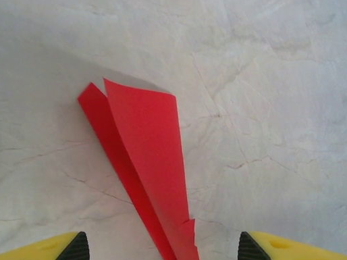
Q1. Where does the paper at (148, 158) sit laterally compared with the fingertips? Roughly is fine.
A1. 1 cm to the left

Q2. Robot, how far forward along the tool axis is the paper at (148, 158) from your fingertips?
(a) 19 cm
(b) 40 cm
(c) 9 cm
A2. (c) 9 cm

